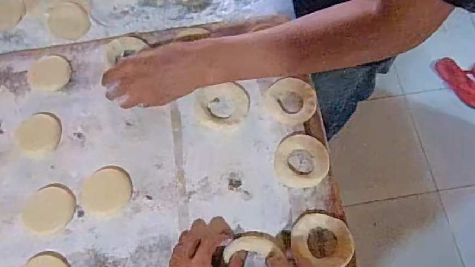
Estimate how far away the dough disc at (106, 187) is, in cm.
55.5
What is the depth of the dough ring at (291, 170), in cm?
56.8
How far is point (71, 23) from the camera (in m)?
0.688
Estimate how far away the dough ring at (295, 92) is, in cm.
60.2
